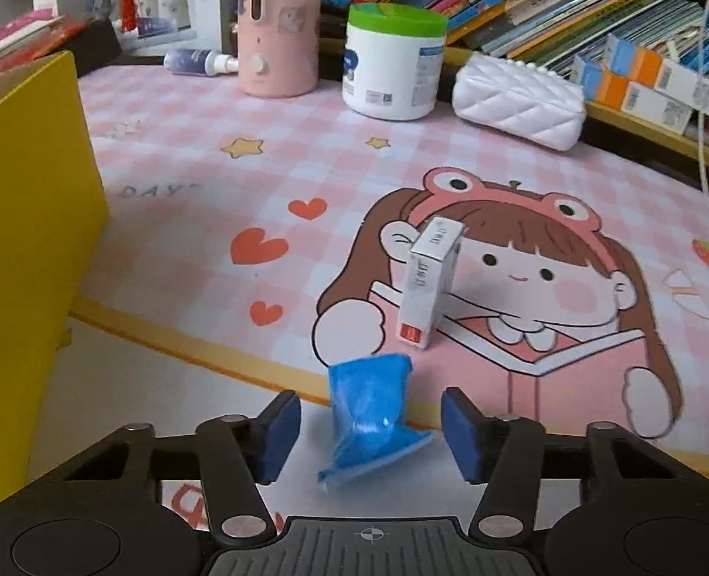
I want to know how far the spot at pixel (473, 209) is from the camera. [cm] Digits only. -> 29.5
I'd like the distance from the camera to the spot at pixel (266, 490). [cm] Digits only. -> 15.6
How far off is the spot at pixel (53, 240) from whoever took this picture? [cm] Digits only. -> 19.1
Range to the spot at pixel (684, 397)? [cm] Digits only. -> 19.1
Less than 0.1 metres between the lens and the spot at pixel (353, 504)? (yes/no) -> No.
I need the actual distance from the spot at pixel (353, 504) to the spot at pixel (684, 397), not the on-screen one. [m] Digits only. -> 0.193
